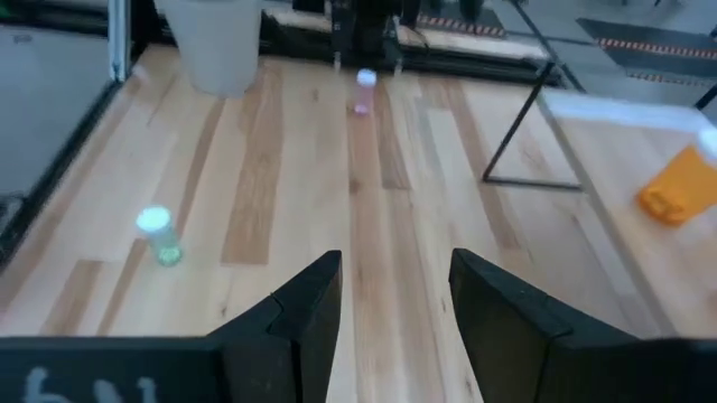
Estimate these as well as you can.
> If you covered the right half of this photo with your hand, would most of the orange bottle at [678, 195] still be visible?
no
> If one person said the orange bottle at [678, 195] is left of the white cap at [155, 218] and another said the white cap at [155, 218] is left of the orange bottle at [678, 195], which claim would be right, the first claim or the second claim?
the second claim
